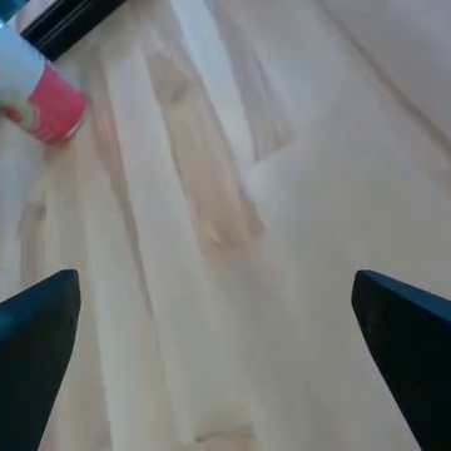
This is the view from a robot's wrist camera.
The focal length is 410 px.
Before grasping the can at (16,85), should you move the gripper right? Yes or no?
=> No.
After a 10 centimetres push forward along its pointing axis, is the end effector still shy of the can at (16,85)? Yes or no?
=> Yes.
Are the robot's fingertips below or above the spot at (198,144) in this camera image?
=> Below.
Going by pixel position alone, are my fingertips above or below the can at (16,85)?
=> Below.
